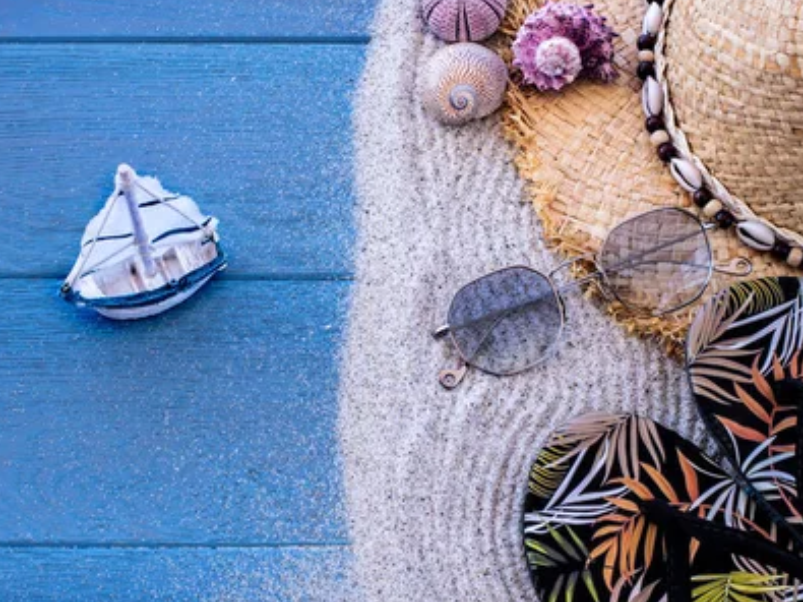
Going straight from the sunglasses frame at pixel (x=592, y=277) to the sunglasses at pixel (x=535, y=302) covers 2.8 centimetres.
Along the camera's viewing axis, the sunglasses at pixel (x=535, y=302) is 78.5 centimetres out.
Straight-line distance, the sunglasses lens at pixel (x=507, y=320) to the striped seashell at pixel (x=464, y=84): 11.1 centimetres.
